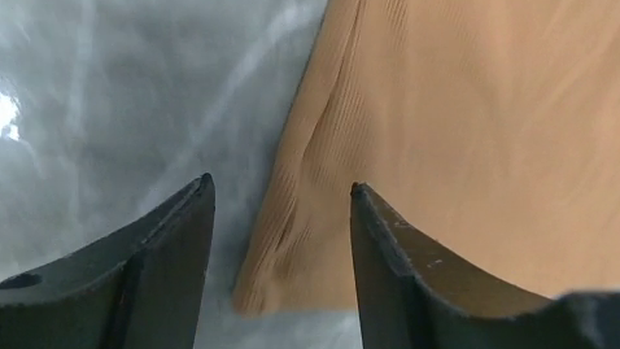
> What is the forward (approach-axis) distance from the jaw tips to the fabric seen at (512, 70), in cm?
Looking down the gripper's axis, the fingertips are behind the fabric seen at (512, 70) by 6.5 cm.
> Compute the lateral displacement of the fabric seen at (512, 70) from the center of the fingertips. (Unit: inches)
The TCP must translate sideways to align with the fabric seen at (512, 70), by 3.5 in to the right.
